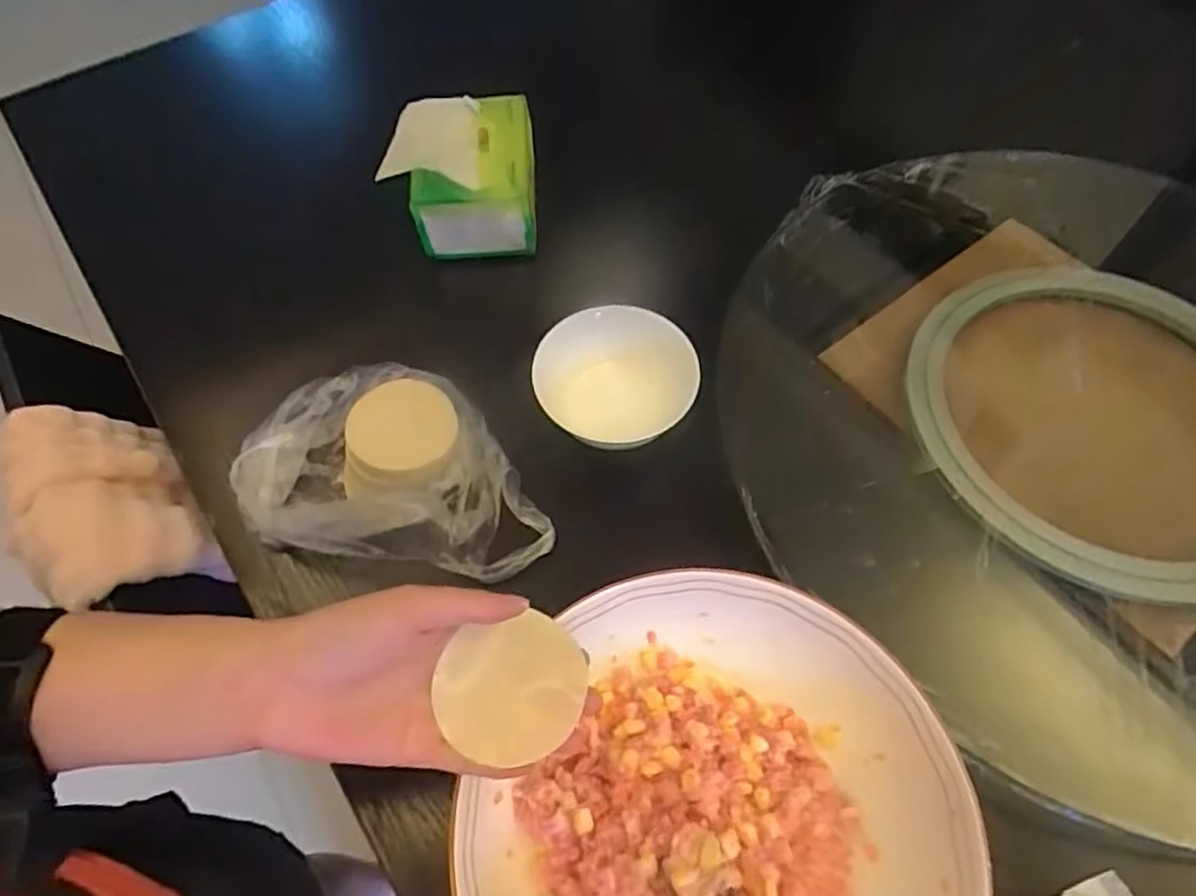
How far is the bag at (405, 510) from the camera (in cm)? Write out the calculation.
Edge pixels: (229, 471), (554, 529)
True size ≈ 24.3 cm
Size in the image = sqrt((554 - 229)^2 + (529 - 471)^2) = 330 px
Focal length ≈ 700 px
Distance from the camera = focal length * true size / size in the image = 700 * 24.3 / 330 = 51.5 cm
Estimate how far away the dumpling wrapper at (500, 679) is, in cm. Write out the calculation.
Edge pixels: (525, 609), (525, 767)
True size ≈ 7.7 cm
Size in the image = 767 - 609 = 158 px
Distance from the camera = focal length * true size / size in the image = 700 * 7.7 / 158 = 34.1 cm
